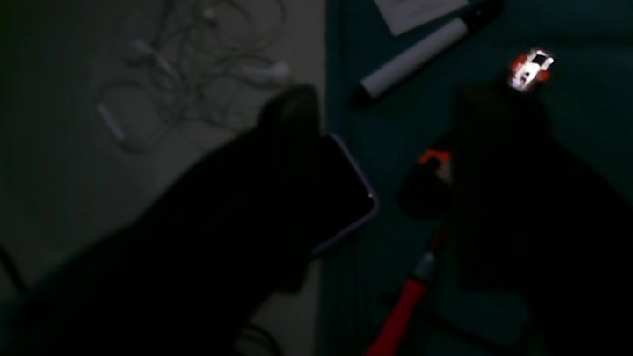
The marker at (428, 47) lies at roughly 0.357 meters from the camera.
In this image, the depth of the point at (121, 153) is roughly 0.382 meters.
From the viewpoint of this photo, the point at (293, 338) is 0.336 meters away.
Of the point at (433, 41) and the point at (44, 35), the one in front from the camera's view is the point at (433, 41).
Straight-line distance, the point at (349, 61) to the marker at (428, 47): 0.063 meters.
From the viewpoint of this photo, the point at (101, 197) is 0.377 meters away.
